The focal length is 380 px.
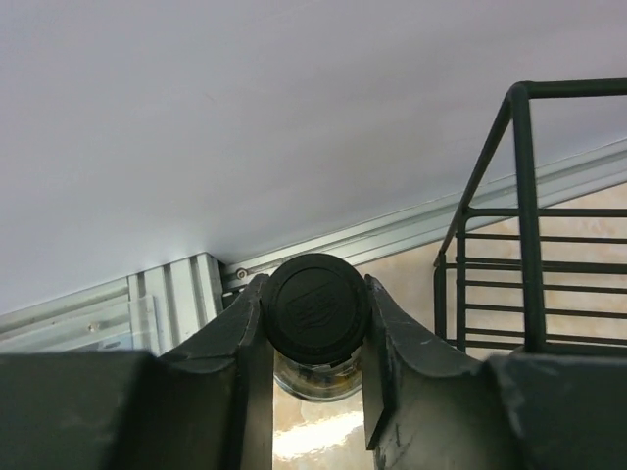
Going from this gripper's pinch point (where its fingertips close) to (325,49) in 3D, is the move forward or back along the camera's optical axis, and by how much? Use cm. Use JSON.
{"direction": "forward", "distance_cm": 4.1}

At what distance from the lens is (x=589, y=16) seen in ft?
0.713

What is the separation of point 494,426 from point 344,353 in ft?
0.226

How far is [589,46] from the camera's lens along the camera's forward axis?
24.2cm

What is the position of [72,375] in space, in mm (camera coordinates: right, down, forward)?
(-22, 12, 33)

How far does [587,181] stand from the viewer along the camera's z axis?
1.219 feet

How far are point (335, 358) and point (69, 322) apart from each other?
400mm

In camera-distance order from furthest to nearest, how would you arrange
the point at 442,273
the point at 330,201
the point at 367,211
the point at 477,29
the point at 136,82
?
the point at 367,211, the point at 330,201, the point at 442,273, the point at 477,29, the point at 136,82

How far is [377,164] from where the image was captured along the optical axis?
0.313m

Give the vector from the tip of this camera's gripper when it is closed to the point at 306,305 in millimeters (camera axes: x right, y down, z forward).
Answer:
(-5, 1, -38)

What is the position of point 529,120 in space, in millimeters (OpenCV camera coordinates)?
(64, -35, 115)

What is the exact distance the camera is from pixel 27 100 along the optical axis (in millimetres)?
172

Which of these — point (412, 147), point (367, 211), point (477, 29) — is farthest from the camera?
point (367, 211)

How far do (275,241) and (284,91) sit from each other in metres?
0.216

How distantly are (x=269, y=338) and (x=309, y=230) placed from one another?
29.3cm

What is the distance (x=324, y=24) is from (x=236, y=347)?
157 mm

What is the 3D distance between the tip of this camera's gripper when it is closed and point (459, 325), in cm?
9.9

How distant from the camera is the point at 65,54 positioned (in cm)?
15.7

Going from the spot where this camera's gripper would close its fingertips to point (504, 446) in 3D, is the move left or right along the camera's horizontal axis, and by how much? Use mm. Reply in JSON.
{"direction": "right", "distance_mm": 19}

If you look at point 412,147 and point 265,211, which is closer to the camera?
point 412,147

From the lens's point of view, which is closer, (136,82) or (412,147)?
(136,82)

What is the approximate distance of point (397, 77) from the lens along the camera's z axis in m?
0.223

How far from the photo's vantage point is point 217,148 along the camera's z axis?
0.240 m

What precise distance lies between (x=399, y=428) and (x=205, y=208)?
10.28 inches

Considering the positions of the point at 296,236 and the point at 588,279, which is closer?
the point at 588,279

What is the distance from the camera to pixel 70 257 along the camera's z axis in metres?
0.323

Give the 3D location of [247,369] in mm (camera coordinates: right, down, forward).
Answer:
(-16, 30, 84)
